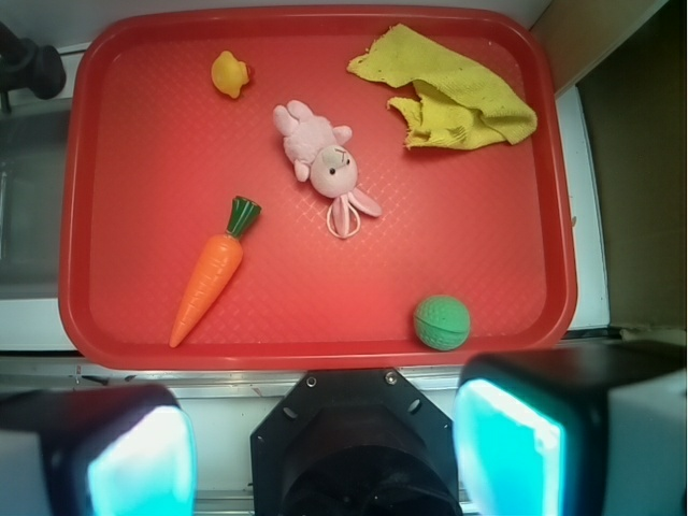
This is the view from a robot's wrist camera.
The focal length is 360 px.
Operator: Determine the distance from the crumpled yellow cloth at 458,97 to the small round yellow-orange toy at 229,74.
Robot: They're about 0.19 metres apart.
Operator: Depth reading at the red plastic tray at 129,160?
Robot: The camera is 0.29 metres from the red plastic tray at 129,160.
Operator: what depth is the small round yellow-orange toy at 229,74 at
Robot: The small round yellow-orange toy at 229,74 sits about 0.28 metres away.
Operator: How far does the green textured ball at 442,323 lie from the point of view of this shot?
Robot: 0.26 metres, roughly.
Operator: Depth estimate for the glossy orange plastic carrot at 209,284, please.
Robot: Around 0.27 metres.
Operator: I want the one farther from the camera, the pink plush bunny at 323,160 or point 453,30.
Robot: That would be point 453,30.
